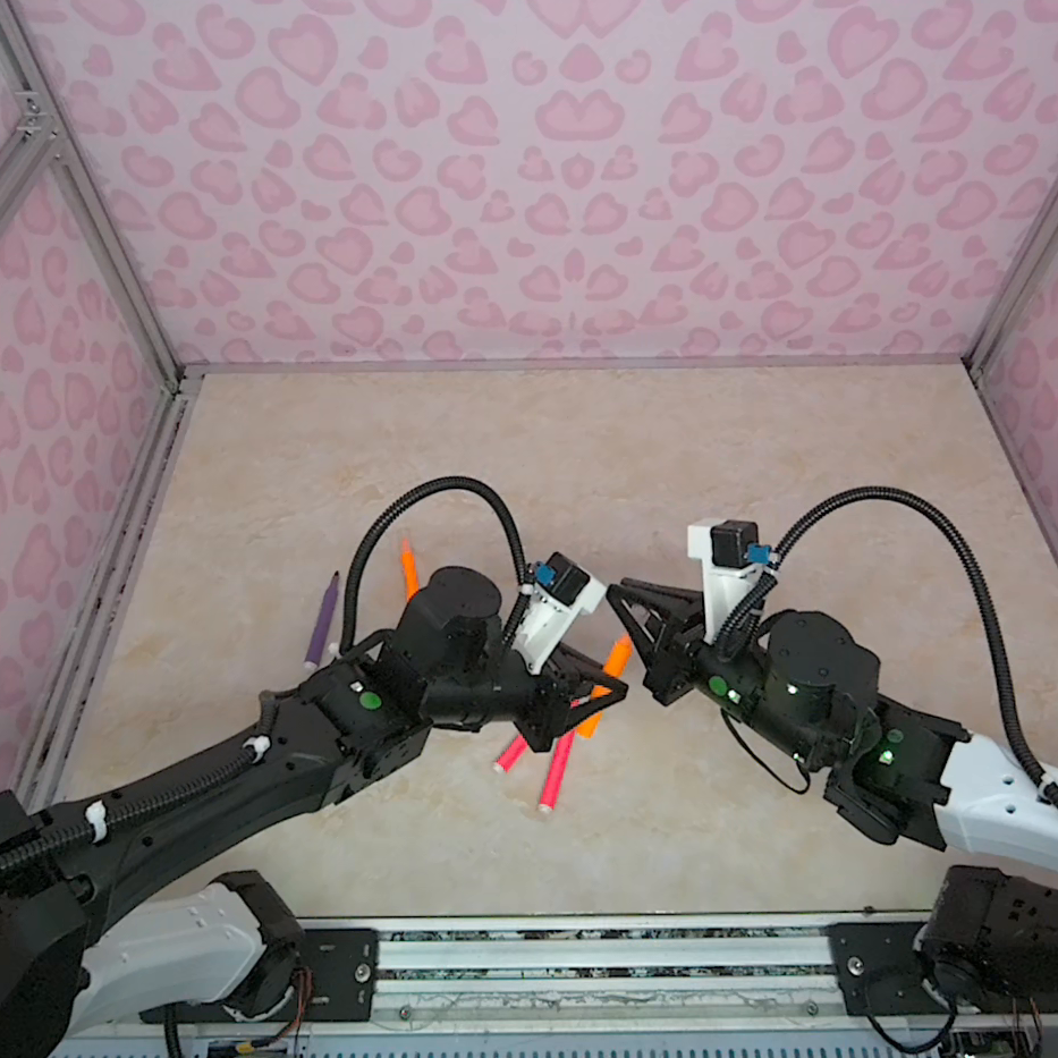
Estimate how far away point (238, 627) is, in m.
0.976
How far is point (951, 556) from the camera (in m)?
0.625
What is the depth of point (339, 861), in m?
0.815
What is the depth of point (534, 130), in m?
0.998
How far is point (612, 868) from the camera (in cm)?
81.0
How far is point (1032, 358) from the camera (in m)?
1.160
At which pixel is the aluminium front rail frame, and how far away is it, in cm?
(626, 997), 73.9 cm
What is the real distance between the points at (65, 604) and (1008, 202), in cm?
126.5
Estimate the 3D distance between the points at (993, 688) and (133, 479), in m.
1.053
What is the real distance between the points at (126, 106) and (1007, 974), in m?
1.167
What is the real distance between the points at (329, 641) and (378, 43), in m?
0.663
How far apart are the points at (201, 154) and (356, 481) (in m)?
0.437
